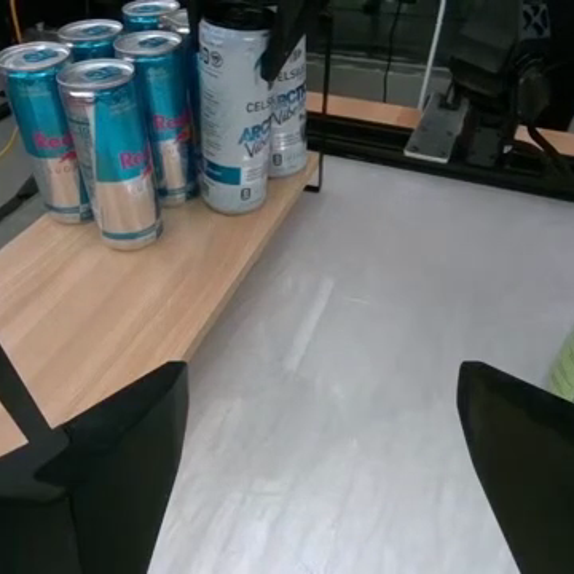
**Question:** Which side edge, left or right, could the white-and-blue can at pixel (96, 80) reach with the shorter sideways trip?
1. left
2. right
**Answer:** 1

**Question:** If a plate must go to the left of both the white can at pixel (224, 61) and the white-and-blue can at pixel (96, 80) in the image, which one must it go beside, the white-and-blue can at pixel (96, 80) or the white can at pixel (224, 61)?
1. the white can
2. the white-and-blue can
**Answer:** 2

